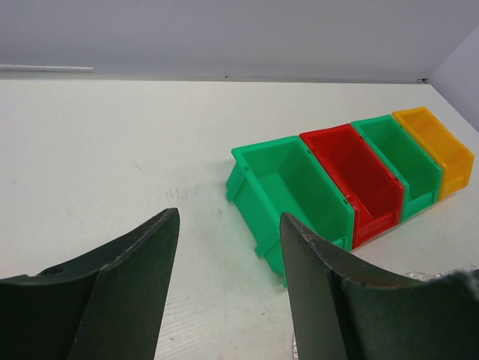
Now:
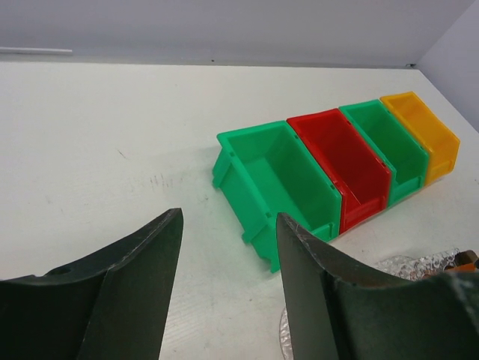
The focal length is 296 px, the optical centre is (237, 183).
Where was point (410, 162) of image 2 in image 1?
[423, 177]
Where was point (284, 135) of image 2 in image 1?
[297, 150]
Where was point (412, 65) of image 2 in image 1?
[423, 80]
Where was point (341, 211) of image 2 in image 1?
[354, 225]
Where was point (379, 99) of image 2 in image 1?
[391, 114]
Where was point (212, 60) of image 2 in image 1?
[226, 76]
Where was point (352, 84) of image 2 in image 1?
[364, 99]
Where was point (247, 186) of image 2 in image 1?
[261, 200]
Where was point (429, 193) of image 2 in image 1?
[444, 209]
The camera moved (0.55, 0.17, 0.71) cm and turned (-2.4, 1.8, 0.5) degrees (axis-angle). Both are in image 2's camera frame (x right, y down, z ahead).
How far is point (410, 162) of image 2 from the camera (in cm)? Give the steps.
Same point in image 1: (423, 177)
Lens distortion: small
Without the rotation = (423, 177) rotated by (2.4, -1.8, -0.5) degrees = (410, 163)
Parallax in y = 163 − 162 = 1 px, too small to triangulate
Estimated depth ≈ 53.2 cm
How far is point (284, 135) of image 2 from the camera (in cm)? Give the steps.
Same point in image 1: (297, 150)
Lens distortion: small
Without the rotation = (297, 150) rotated by (2.4, -1.8, -0.5) degrees = (287, 137)
Parallax in x = 287 − 284 = 3 px, too small to triangulate
Estimated depth ≈ 43.5 cm
